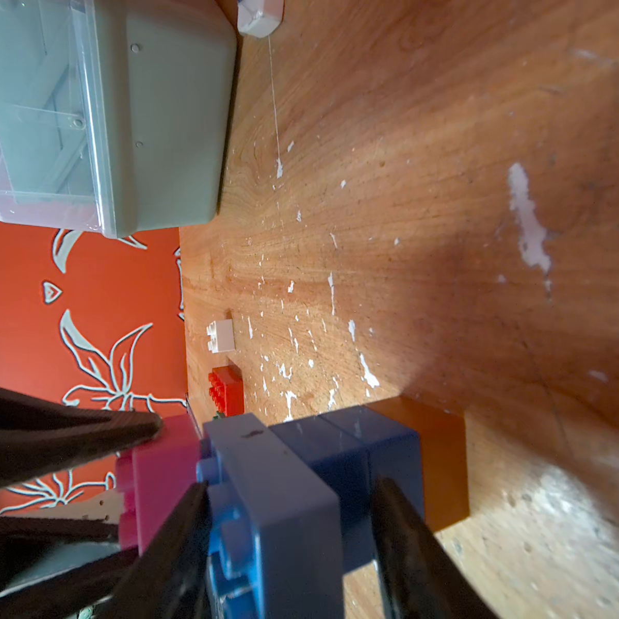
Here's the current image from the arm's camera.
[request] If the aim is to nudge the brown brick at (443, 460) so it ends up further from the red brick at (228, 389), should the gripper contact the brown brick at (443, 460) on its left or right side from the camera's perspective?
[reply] Left.
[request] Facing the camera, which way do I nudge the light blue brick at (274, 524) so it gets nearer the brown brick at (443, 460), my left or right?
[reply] Left.
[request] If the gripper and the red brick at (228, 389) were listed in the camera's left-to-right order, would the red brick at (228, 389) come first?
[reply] Yes.
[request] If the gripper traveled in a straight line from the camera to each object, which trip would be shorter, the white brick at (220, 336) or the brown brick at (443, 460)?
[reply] The brown brick.
